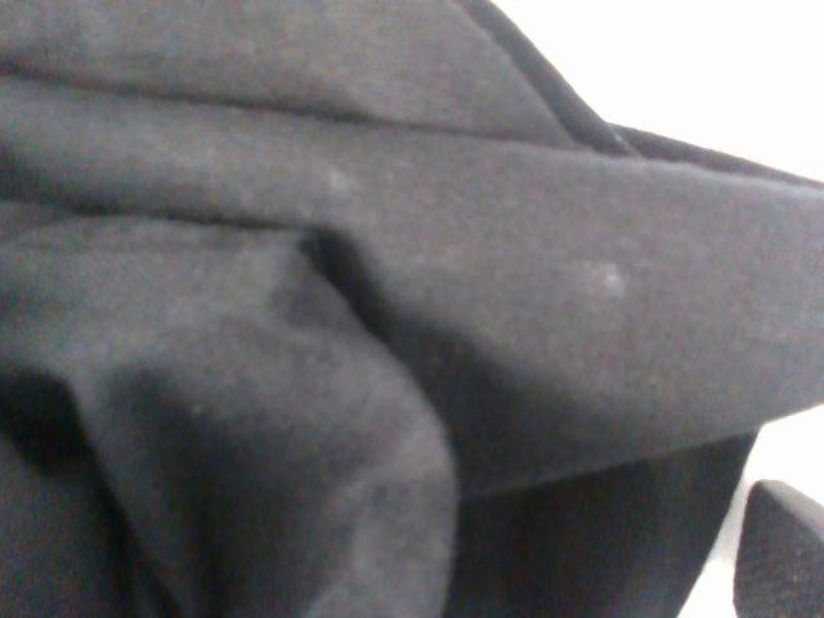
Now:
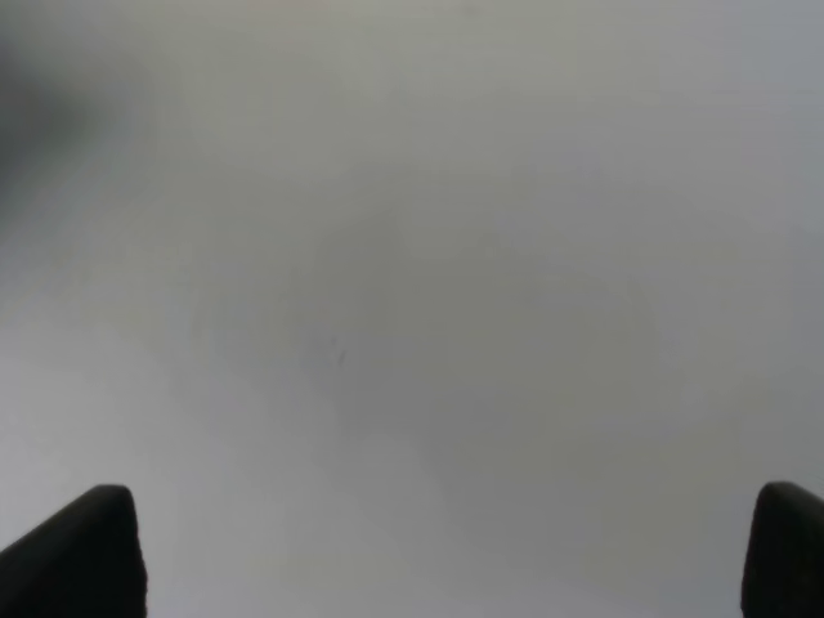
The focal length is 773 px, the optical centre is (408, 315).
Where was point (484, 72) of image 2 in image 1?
out of view
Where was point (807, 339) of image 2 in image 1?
out of view
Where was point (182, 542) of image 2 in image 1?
out of view
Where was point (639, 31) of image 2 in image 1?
out of view
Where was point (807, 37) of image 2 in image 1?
out of view
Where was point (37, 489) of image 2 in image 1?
out of view
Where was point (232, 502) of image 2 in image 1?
out of view
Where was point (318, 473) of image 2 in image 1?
out of view
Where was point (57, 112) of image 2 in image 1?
out of view
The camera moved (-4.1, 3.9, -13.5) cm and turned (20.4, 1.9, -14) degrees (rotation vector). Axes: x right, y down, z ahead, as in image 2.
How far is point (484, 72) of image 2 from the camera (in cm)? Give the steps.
Match in image 1: out of view, so can't triangulate
Depth: about 23.2 cm
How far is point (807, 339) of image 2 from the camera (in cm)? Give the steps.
Match in image 1: out of view, so can't triangulate
Depth: about 23.0 cm
